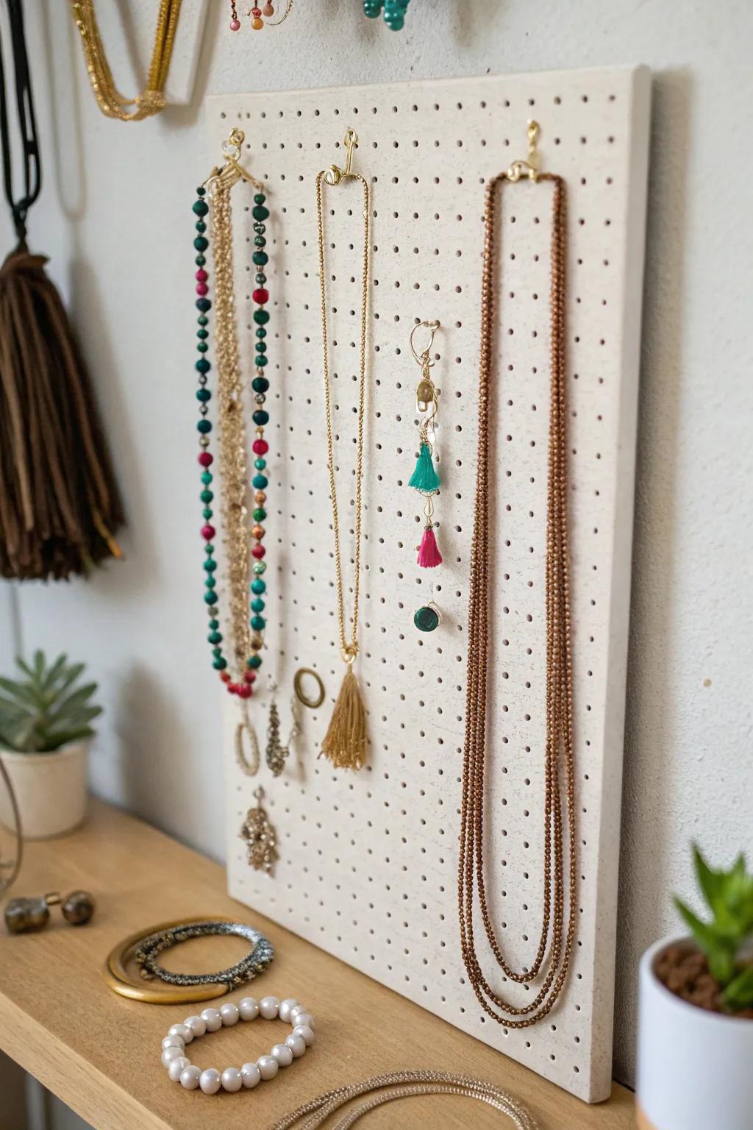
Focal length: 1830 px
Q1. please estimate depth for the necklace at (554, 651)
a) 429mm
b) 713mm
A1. b) 713mm

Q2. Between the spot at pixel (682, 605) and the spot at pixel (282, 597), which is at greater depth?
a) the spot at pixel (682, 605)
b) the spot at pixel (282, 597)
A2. b) the spot at pixel (282, 597)

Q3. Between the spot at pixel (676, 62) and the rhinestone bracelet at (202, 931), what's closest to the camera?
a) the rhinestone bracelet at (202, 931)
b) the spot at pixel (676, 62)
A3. b) the spot at pixel (676, 62)

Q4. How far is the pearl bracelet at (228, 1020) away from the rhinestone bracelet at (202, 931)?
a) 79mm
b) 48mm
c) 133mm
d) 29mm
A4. a) 79mm

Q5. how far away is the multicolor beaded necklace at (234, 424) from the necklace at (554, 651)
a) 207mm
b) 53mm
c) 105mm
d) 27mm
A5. a) 207mm

